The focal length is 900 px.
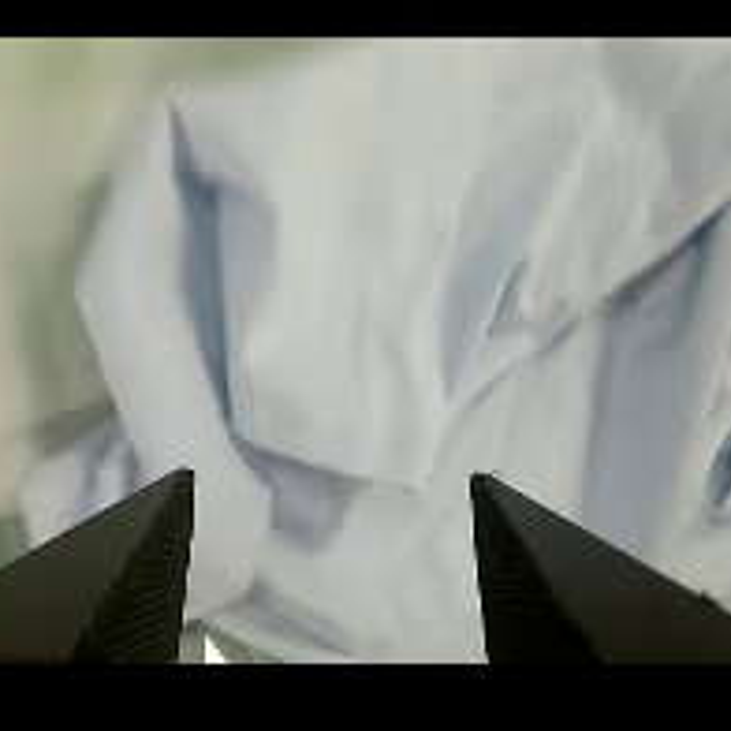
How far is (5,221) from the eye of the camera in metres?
0.261

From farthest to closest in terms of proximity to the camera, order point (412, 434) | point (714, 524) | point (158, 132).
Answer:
point (714, 524) > point (412, 434) > point (158, 132)

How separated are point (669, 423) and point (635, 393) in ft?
0.119

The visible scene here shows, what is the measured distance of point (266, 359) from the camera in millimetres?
316

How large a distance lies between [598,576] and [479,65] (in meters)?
0.292

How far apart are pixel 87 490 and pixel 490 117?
208 millimetres

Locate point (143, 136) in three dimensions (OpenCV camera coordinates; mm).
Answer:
(-69, -72, 278)

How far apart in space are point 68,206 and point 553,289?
0.717 ft

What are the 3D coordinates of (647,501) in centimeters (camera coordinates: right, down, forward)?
(15.3, 7.4, 49.1)

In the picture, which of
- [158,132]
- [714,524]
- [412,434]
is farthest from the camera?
[714,524]

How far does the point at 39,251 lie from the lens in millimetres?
269

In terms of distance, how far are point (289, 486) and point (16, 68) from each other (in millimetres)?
178

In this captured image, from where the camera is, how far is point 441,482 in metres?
0.396

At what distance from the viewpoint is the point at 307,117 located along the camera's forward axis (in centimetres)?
30.7

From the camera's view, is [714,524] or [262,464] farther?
[714,524]

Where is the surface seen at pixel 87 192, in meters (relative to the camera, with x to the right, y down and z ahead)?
(-0.085, -0.053, 0.273)

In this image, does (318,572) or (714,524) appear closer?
(318,572)

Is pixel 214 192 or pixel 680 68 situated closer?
pixel 214 192

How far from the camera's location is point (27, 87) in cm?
25.4

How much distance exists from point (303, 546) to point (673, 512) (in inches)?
9.76

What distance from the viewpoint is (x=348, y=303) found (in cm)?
33.5

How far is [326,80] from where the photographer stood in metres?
0.309

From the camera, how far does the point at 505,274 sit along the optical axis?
0.374 meters
